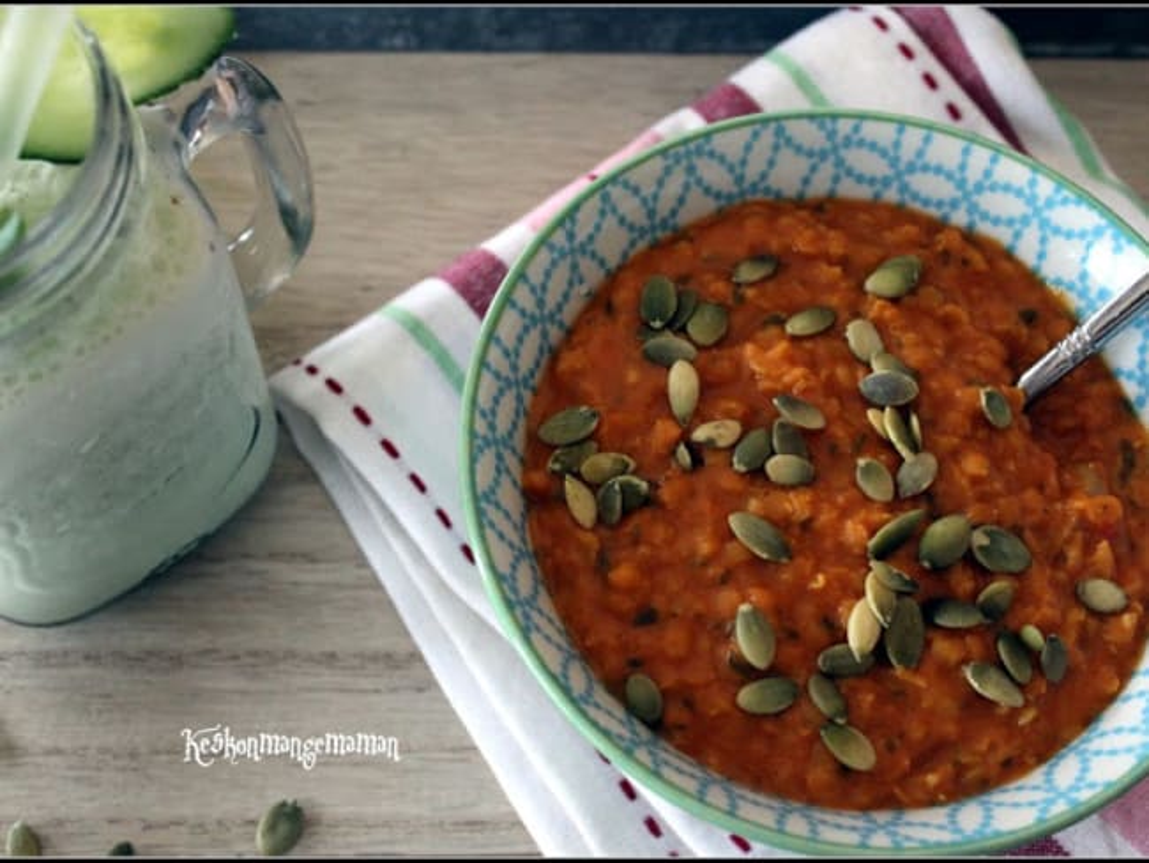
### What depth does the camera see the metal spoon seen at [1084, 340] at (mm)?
Looks like 427 millimetres.

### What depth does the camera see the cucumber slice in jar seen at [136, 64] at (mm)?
Looks like 399 millimetres.

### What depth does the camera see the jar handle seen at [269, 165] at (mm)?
Looks like 446 millimetres.

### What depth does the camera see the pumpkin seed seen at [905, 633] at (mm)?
Looks like 404 millimetres.

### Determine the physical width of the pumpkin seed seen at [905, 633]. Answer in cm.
Something like 0.7 centimetres.

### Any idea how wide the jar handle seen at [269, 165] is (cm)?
Probably around 2.4 centimetres.

